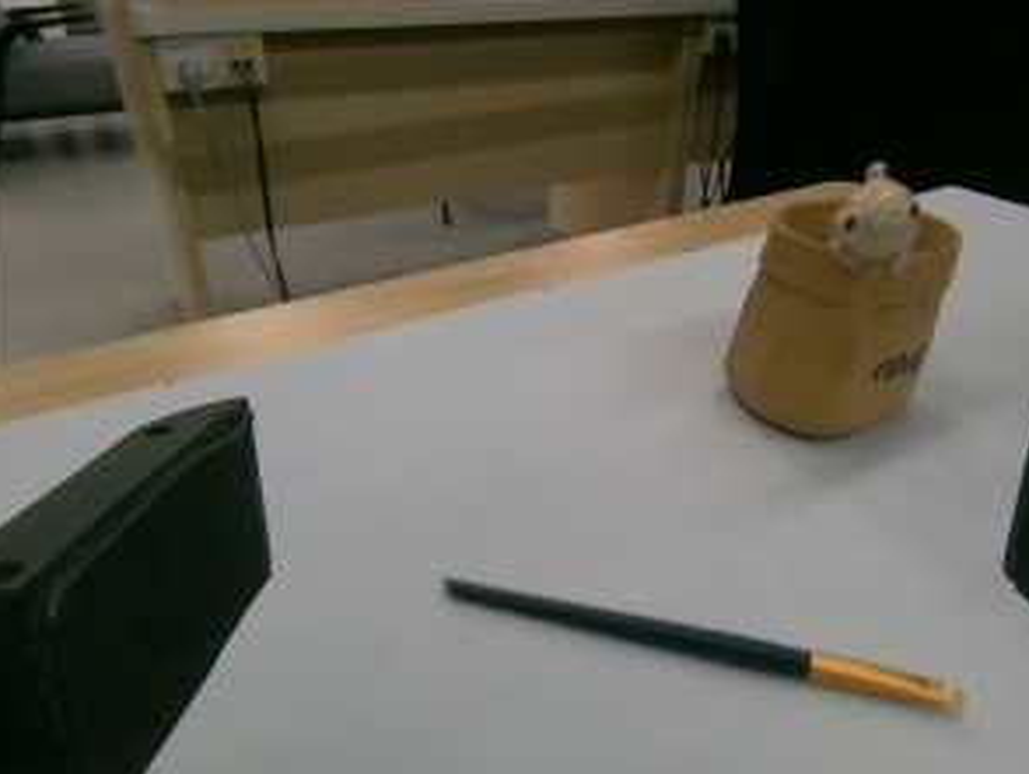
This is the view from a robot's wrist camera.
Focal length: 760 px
Let's figure out how wide the pouch @ x=838, y=323 is.
Side to side, the width of the pouch @ x=838, y=323 is about 7.2 cm.
Could you tell me how long the pouch @ x=838, y=323 is in the real world?
Judging from the image, the pouch @ x=838, y=323 is about 10.3 cm long.
Give me the depth of the pouch @ x=838, y=323.
Relative to the camera, the pouch @ x=838, y=323 sits at a depth of 28.3 cm.
